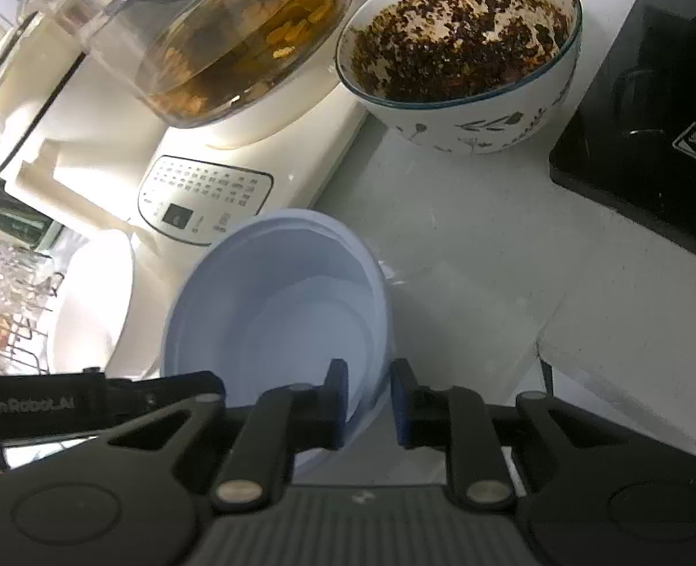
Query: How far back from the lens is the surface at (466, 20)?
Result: 20.8 centimetres
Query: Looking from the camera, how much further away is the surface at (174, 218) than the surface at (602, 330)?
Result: 9.9 centimetres
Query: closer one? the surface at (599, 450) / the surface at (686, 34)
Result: the surface at (599, 450)
